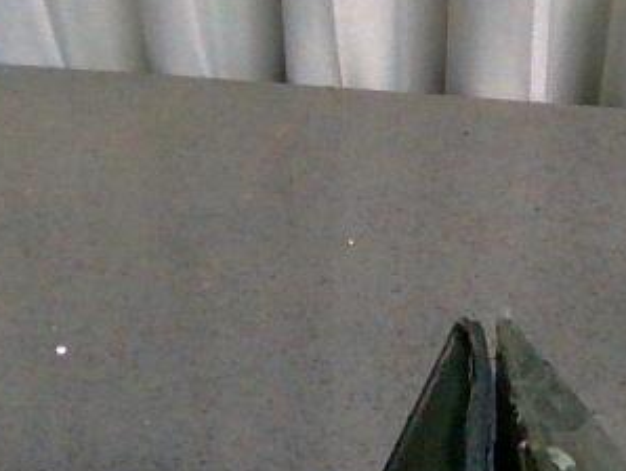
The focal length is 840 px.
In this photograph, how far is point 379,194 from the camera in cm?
57.0

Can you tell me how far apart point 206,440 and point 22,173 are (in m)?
0.300

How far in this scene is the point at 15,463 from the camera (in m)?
0.403

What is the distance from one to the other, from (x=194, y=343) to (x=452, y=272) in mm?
153

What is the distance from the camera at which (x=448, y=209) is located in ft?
1.795

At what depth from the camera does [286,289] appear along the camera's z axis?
0.492 m

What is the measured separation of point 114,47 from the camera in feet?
2.329

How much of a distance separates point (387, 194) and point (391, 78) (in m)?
0.152

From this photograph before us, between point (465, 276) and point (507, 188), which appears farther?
point (507, 188)

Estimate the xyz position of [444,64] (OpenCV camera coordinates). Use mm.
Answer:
(108, -140, 671)

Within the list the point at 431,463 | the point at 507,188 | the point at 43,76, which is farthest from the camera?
the point at 43,76

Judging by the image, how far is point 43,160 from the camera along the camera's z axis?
632 millimetres

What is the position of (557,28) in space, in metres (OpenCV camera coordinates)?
(0.189, -0.159, 0.621)

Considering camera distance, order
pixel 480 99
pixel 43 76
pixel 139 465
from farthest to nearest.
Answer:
pixel 43 76
pixel 480 99
pixel 139 465

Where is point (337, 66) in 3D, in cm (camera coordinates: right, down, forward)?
(2.0, -13.3, 65.2)

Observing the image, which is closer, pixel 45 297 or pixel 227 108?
pixel 45 297

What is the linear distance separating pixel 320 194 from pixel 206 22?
19.9 centimetres

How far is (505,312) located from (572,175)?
16.0 cm

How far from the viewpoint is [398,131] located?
2.102ft

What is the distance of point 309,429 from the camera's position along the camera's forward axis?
1.324 ft

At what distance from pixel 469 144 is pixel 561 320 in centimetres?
20.4

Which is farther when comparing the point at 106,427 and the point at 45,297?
the point at 45,297

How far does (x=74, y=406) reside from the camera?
42.8cm
